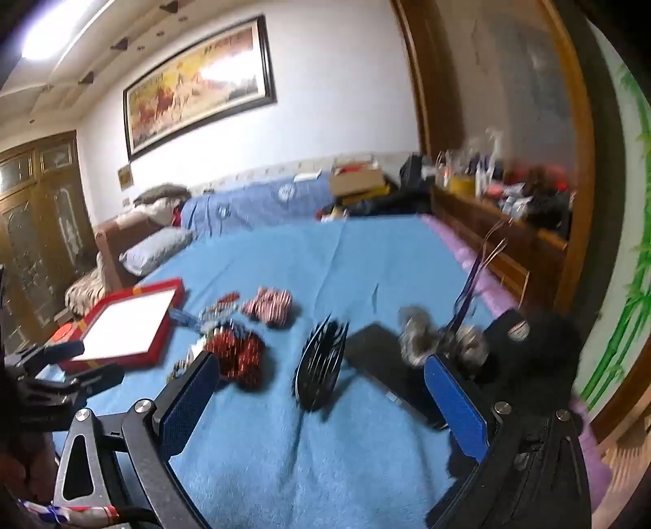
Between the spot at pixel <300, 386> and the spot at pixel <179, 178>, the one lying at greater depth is the spot at pixel <179, 178>.
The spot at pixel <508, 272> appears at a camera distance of 1.8 ft.
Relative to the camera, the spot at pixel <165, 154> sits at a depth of 6.6 ft.
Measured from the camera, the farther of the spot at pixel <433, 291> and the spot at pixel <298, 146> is the spot at pixel <298, 146>.
